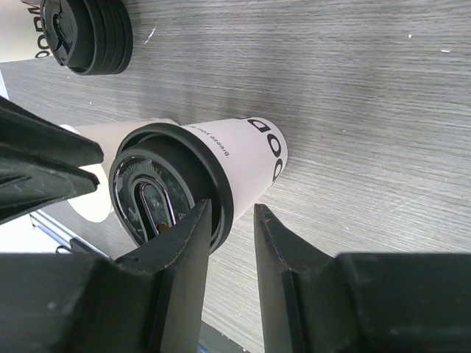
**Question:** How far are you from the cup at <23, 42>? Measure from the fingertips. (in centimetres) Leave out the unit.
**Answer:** 37.6

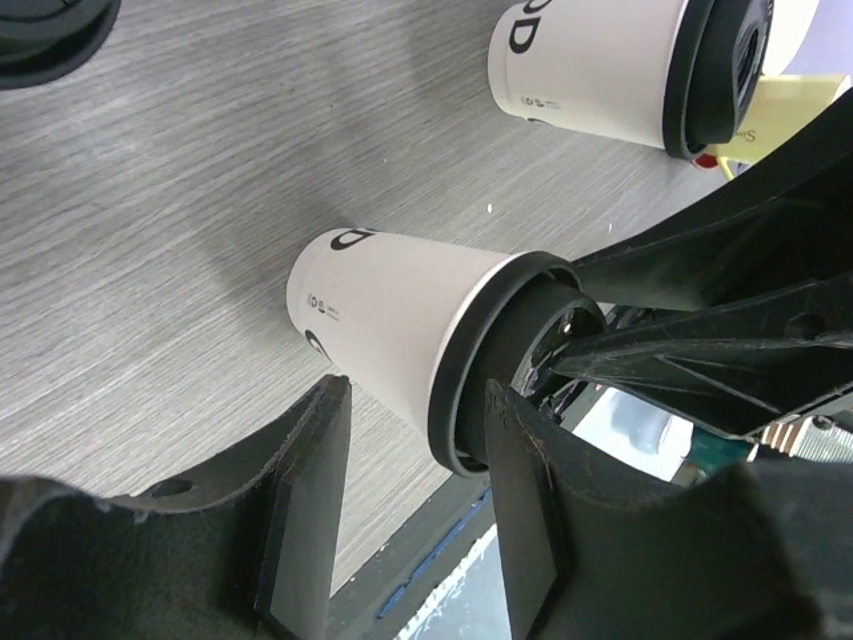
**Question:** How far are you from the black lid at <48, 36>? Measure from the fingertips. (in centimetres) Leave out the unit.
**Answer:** 12.5

